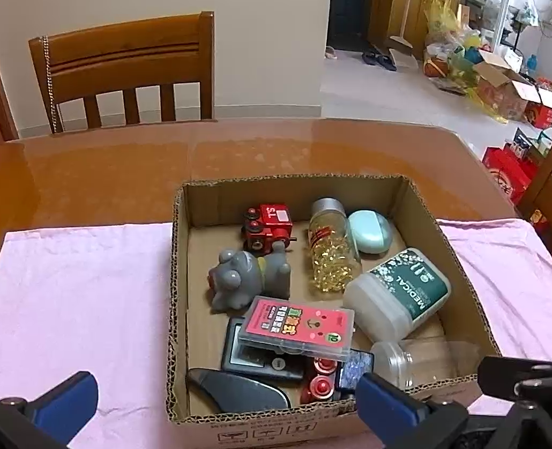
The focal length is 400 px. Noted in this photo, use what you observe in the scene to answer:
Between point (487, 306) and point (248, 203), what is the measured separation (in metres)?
0.29

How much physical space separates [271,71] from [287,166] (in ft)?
5.64

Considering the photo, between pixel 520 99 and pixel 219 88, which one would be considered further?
pixel 520 99

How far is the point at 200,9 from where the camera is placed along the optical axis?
1.78 metres

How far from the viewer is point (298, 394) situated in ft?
0.97

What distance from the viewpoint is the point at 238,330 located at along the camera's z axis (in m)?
0.32

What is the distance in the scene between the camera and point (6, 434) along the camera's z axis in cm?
6.3

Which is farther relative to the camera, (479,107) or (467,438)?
(479,107)

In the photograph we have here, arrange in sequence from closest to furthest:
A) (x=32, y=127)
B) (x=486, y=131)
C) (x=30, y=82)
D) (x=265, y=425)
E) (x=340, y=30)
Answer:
(x=265, y=425) < (x=30, y=82) < (x=32, y=127) < (x=486, y=131) < (x=340, y=30)

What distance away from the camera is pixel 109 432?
0.27m

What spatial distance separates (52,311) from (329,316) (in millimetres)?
264

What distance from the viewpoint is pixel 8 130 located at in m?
1.86

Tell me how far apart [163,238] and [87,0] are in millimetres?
1822

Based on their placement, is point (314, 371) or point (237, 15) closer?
point (314, 371)

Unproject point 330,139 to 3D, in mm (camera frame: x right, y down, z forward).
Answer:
(86, -133, 615)

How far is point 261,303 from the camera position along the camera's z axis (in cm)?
32.9

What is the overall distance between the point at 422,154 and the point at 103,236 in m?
0.49

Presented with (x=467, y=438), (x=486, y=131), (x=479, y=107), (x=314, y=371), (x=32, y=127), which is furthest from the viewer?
(x=479, y=107)

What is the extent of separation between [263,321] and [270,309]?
16mm

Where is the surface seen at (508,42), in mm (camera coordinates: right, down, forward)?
(2551, -2037, 3469)

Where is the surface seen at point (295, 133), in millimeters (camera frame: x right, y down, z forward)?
(32, -143, 619)

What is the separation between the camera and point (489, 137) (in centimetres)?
247.0

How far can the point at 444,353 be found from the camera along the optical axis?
10.96 inches
